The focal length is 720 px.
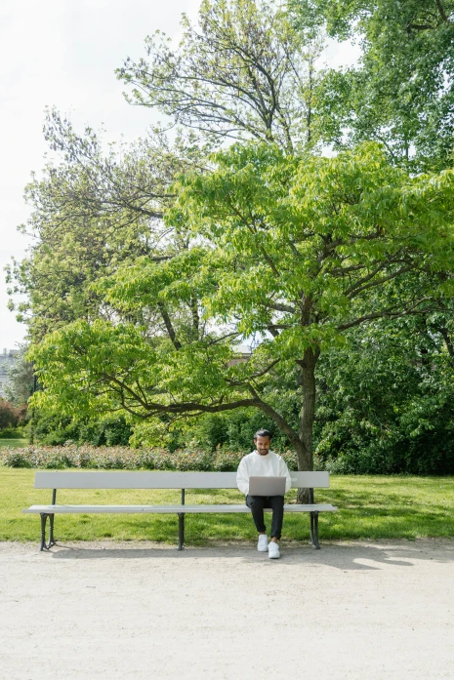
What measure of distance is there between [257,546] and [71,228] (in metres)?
11.5

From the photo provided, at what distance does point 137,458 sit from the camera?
19169 millimetres

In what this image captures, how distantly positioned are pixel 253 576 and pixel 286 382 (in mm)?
12673

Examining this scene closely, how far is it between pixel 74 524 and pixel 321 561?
146 inches

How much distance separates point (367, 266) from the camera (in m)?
10.7

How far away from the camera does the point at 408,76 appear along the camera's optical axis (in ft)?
43.6

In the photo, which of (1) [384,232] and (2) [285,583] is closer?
(2) [285,583]

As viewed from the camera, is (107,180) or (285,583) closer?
(285,583)

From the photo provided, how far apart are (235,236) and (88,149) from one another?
1012cm

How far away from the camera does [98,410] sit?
1075 cm

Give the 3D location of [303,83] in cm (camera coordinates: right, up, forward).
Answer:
(191, 644, 1827)

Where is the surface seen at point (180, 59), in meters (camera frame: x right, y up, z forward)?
(-1.13, 6.78, 17.60)

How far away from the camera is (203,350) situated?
10.6 m

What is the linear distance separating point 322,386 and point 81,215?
7.54 metres

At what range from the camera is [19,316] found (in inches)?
796

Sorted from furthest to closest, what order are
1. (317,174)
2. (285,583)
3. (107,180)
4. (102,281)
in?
(107,180), (102,281), (317,174), (285,583)

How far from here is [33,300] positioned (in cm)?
1872

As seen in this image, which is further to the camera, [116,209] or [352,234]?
[116,209]

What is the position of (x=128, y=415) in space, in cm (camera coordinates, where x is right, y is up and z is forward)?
(-153, -117, 1126)

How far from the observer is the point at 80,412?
10.2 meters

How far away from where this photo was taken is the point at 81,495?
13.7 m

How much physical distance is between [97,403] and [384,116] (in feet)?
28.1

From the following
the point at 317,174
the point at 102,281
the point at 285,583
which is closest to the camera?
the point at 285,583
